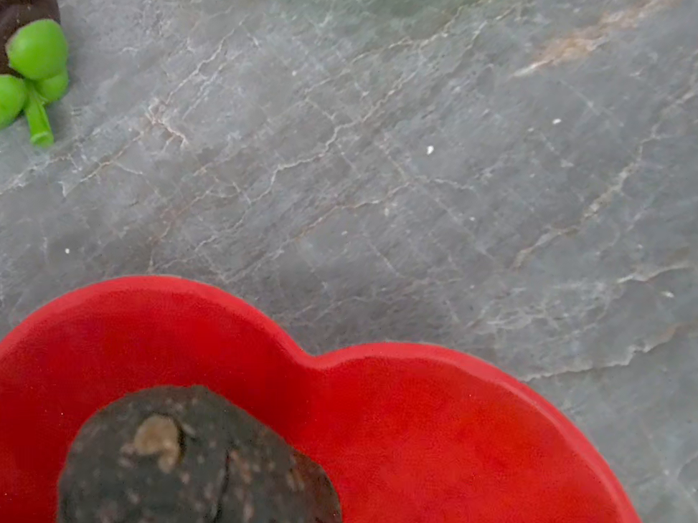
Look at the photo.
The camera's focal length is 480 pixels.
- farther target (pixel (206, 318), the dark avocado at (193, 497)): pixel (206, 318)
- farther target (pixel (514, 73), pixel (238, 136)): pixel (514, 73)
- line length pixel (399, 152) to the dark avocado at (193, 497): 149 millimeters
- pixel (490, 135) observed depth: 199 millimeters
- Euclidean distance pixel (514, 73) to pixel (206, 318): 154 millimeters
